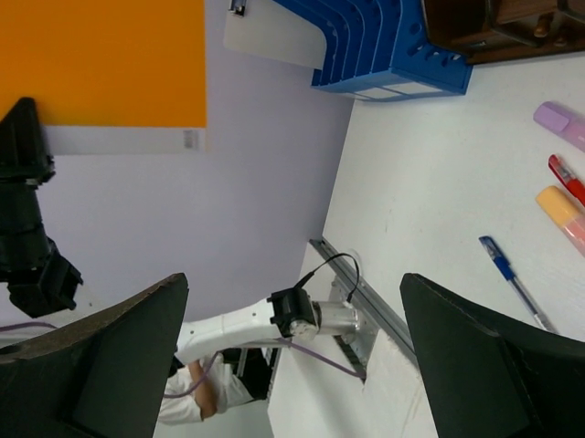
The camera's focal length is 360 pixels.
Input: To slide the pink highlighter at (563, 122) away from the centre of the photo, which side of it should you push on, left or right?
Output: Left.
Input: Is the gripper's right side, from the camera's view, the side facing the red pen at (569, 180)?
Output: Yes.
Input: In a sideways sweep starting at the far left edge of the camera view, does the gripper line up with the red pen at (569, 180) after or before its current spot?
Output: After.
